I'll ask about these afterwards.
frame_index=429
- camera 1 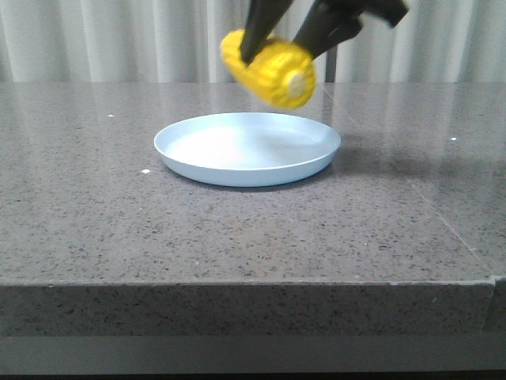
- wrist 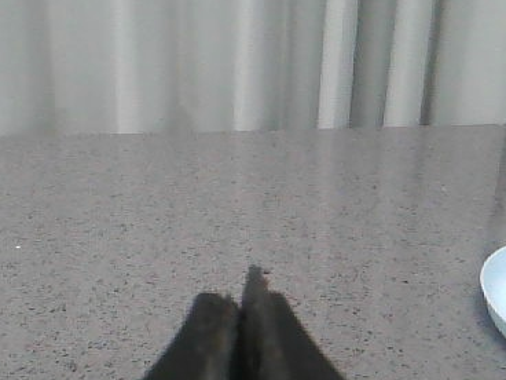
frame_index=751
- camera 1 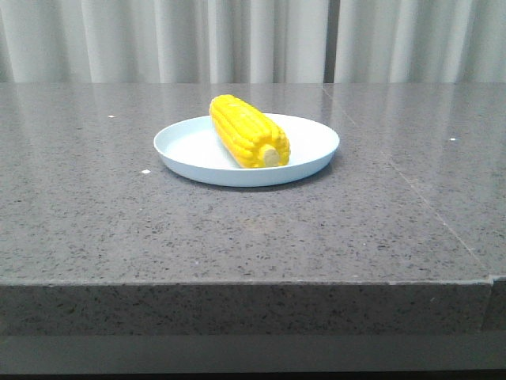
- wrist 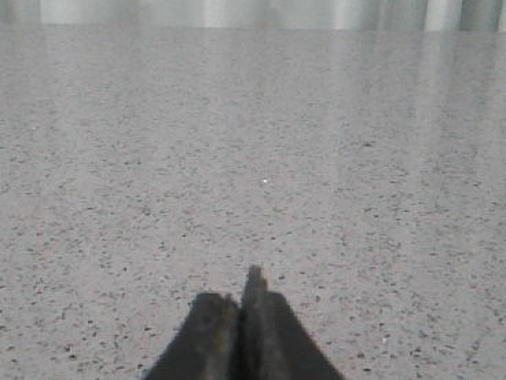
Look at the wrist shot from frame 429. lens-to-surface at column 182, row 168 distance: 67.6 centimetres
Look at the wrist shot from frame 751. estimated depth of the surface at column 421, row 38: 69.8 centimetres
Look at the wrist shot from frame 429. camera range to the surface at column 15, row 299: 44.4 centimetres
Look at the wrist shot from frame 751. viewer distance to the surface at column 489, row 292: 27.4 centimetres
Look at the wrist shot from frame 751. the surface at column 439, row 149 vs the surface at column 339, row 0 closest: The surface at column 439, row 149
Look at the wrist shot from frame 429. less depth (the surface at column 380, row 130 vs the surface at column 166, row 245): The surface at column 166, row 245
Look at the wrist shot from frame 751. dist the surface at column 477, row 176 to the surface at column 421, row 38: 35.6 centimetres
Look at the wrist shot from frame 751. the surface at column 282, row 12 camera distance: 74.6 centimetres
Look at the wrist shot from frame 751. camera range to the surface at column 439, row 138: 43.3 centimetres
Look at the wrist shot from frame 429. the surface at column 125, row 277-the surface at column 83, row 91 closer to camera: The surface at column 125, row 277
